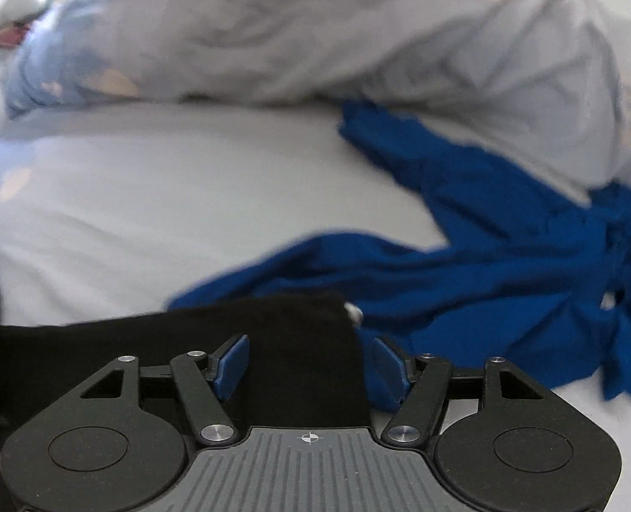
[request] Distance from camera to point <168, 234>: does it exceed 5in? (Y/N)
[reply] Y
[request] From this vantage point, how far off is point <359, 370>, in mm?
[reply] 141
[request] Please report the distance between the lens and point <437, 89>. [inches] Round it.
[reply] 14
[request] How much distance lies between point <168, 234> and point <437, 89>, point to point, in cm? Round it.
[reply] 36
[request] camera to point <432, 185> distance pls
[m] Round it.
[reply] 0.28
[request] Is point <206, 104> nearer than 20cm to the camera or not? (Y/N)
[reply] N
